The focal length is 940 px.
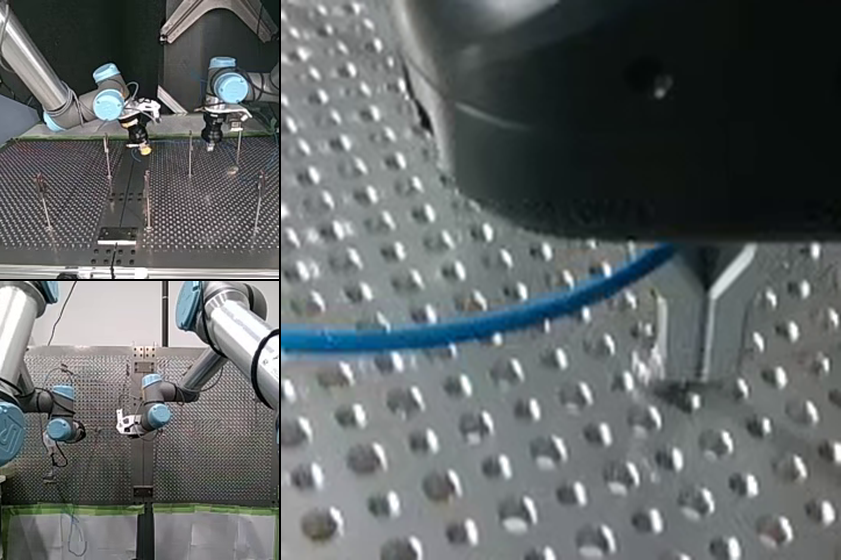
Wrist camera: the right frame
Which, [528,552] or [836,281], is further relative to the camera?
[836,281]

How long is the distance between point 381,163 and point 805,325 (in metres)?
0.15

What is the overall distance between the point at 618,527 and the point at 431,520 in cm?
4.4

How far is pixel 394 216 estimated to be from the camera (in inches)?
11.84

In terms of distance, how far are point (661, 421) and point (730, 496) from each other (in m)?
0.03

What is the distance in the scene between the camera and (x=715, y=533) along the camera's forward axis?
22.8 cm

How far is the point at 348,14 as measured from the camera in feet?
1.28

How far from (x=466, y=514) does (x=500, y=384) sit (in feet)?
0.15

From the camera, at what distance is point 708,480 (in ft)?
0.78

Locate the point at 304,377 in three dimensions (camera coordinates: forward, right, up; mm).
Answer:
(253, -67, -26)

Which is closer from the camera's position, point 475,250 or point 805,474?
point 805,474

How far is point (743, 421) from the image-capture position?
25.4 cm

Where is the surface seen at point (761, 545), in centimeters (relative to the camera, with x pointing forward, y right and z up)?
(22.7, 4.9, -6.5)

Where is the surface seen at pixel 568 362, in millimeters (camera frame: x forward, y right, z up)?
(264, 2, -23)

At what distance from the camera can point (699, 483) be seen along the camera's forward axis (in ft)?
0.78

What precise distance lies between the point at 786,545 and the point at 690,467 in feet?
0.10

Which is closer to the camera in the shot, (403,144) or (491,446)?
(491,446)

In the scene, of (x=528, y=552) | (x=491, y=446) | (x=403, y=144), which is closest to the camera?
(x=528, y=552)

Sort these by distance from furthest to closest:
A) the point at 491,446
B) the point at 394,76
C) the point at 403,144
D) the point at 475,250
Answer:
the point at 394,76
the point at 403,144
the point at 475,250
the point at 491,446

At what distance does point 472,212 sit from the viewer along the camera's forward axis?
11.99 inches

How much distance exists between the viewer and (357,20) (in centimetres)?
38.2

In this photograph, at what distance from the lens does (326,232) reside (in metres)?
0.29

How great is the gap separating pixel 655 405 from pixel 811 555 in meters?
0.06
